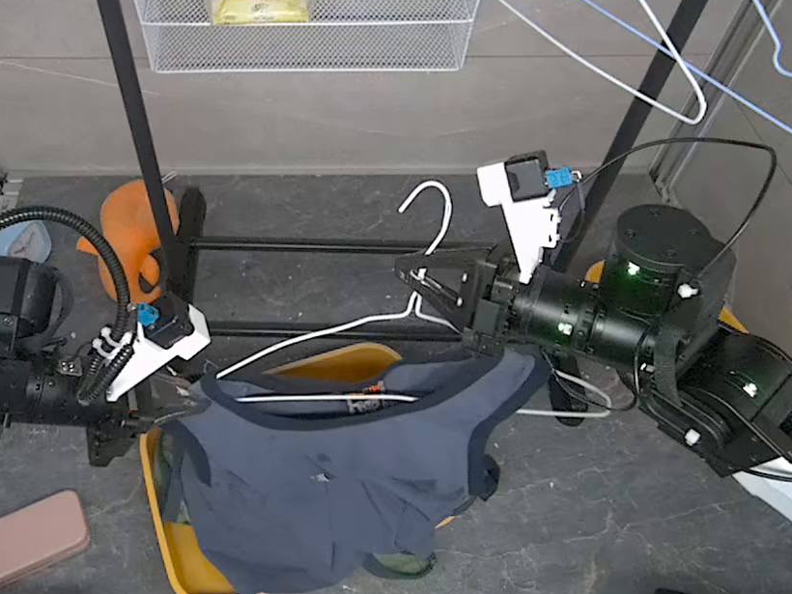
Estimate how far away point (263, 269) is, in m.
1.104
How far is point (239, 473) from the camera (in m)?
0.691
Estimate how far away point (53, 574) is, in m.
0.824
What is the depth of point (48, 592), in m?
0.816
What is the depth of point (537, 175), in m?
0.507
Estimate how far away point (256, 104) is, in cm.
116.2
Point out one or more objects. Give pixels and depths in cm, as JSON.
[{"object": "plain green tank top", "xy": [404, 562], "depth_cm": 76.5}, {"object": "white wire basket", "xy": [240, 6], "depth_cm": 87.9}]
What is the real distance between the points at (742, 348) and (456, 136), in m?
0.784
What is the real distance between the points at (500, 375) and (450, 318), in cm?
10.8
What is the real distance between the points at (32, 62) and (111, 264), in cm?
70.9
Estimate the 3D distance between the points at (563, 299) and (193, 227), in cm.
71.1
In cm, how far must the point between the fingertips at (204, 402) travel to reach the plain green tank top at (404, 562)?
31.5
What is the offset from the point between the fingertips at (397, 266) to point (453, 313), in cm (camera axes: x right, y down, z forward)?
4.0, 3.6, -2.9
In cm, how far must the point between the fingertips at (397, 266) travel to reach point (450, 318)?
6.3
